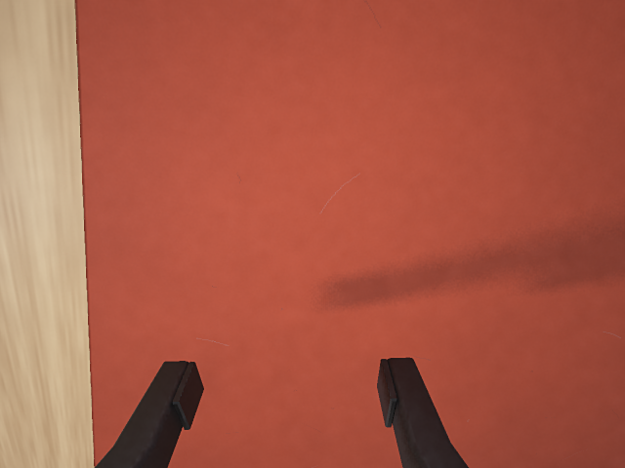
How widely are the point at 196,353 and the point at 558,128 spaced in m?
0.168

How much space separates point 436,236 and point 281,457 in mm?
178

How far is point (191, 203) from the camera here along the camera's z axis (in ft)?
0.320

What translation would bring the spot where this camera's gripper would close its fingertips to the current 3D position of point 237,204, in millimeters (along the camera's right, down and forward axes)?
(-18, -60, -1)

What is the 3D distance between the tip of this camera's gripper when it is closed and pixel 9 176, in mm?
110

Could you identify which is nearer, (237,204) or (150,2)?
(150,2)

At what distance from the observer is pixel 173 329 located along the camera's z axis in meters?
0.125

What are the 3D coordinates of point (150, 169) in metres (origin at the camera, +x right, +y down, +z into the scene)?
(-0.052, -0.021, 0.091)

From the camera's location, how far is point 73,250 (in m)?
0.102

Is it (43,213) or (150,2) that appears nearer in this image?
(150,2)

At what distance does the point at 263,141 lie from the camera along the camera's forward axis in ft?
0.294

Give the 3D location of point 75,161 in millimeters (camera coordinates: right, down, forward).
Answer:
(-73, -23, 88)

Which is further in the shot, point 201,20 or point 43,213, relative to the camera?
point 43,213

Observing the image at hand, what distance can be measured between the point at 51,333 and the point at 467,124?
0.594 ft

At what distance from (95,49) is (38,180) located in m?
0.046

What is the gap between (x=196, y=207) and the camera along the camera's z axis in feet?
0.323

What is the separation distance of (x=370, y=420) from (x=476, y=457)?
0.104 metres

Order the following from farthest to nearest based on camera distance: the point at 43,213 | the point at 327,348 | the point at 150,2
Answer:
the point at 327,348 > the point at 43,213 > the point at 150,2

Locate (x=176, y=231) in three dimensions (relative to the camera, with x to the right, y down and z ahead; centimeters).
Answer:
(-4.9, -0.1, 10.2)

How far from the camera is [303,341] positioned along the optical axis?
0.135 m

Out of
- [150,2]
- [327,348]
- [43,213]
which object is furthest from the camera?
[327,348]

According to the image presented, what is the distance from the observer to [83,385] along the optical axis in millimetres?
138

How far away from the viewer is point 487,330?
14.0 cm

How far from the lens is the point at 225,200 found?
0.098 m

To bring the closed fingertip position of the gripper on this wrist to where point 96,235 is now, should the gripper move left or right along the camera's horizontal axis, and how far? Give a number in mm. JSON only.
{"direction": "left", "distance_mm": 68}

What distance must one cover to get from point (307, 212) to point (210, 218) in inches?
1.36

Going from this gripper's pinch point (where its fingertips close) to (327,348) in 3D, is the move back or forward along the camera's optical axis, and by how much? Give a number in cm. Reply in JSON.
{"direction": "forward", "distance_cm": 3.8}
